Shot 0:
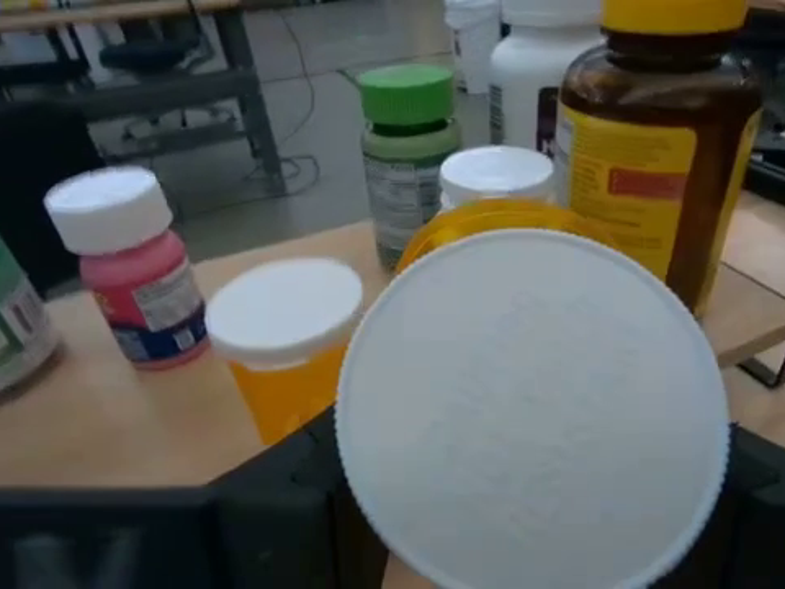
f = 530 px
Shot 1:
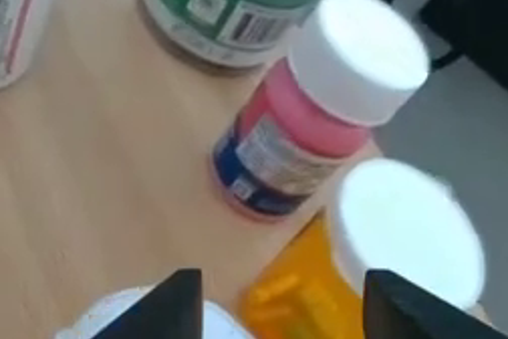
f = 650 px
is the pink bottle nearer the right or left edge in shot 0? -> left
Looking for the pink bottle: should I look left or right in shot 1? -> right
